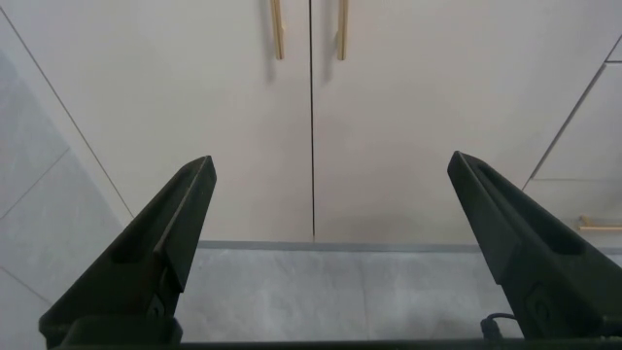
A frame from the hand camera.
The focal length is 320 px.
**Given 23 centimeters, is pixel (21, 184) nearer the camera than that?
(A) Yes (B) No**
B

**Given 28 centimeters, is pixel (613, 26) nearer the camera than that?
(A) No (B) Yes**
A

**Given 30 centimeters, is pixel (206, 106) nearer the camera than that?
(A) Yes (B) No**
B

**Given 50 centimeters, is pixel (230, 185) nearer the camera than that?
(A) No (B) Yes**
A

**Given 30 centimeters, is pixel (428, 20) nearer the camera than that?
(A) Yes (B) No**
B

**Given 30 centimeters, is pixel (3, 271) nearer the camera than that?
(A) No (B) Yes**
A

